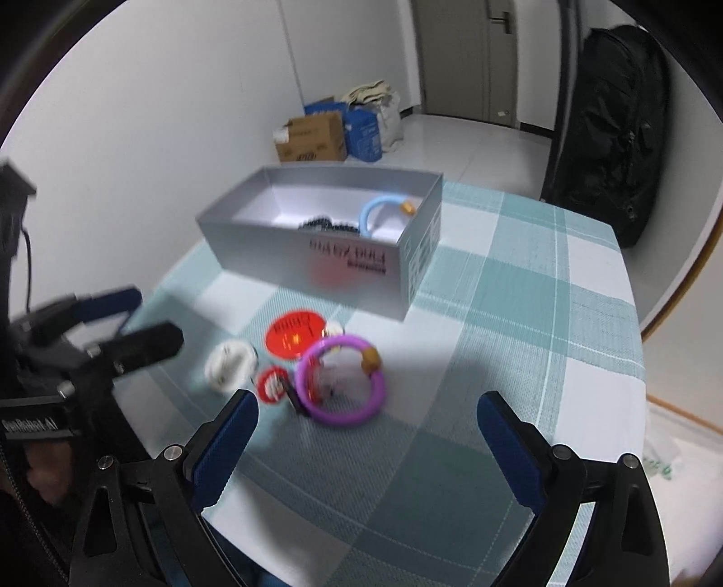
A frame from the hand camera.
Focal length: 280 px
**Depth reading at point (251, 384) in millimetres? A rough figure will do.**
159 mm

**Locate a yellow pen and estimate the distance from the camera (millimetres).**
I can't spot any yellow pen.

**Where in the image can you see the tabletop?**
(518, 315)

